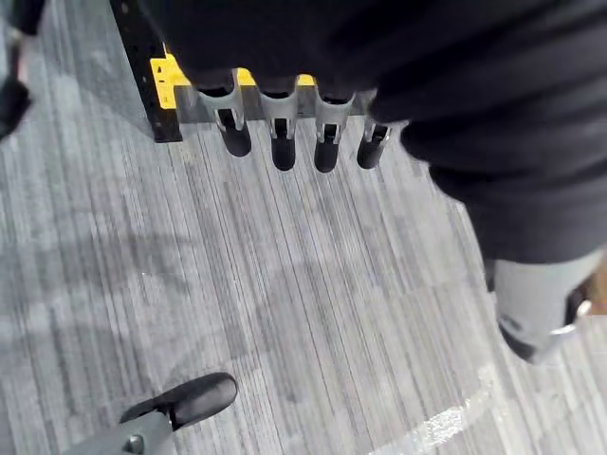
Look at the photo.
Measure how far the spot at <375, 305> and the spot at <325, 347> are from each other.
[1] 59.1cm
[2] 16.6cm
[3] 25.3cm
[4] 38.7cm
2
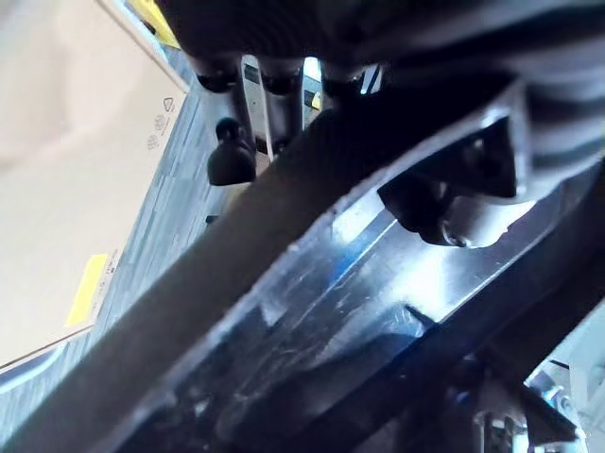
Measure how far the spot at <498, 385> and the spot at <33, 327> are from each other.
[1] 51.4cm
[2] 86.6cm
1
